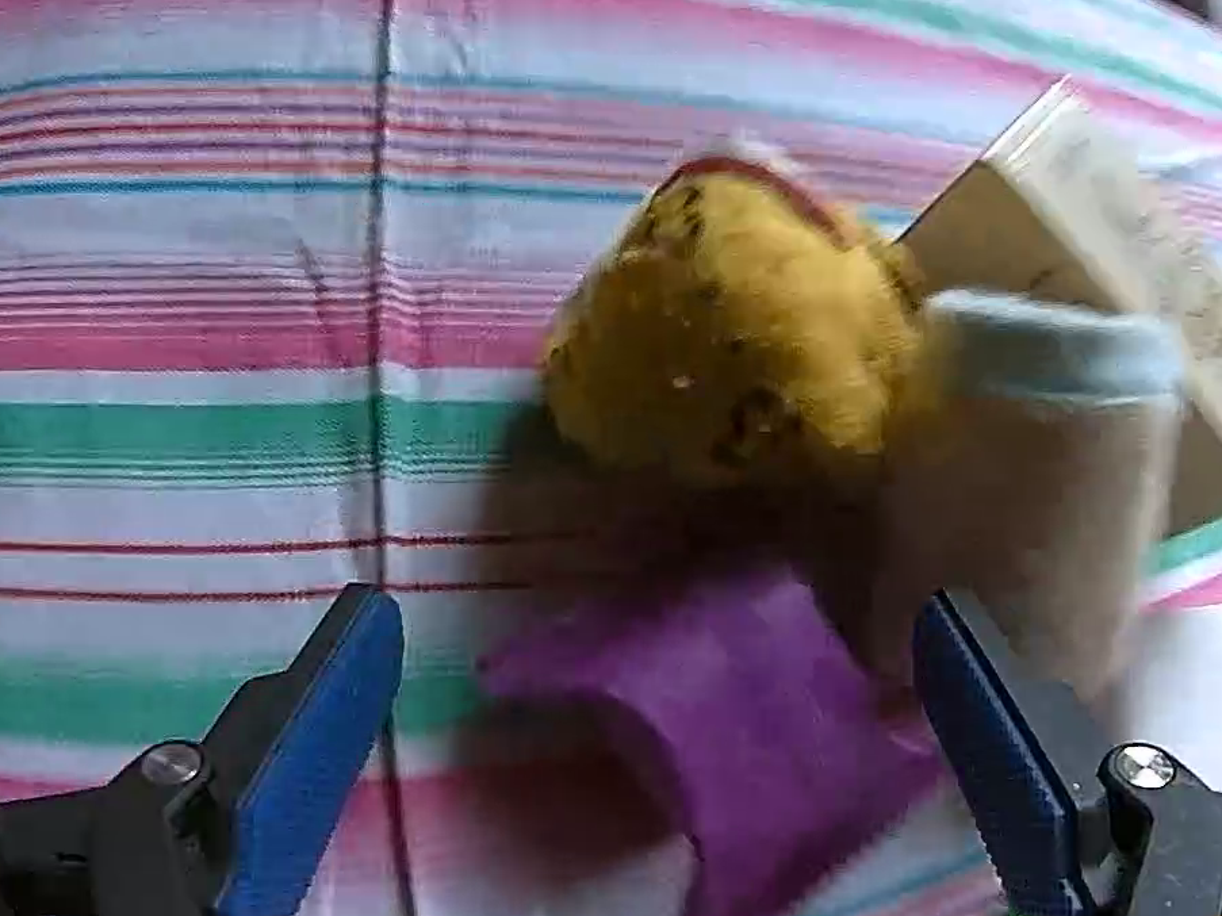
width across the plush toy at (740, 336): 2.0 in.
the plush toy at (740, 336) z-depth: 4.5 in.
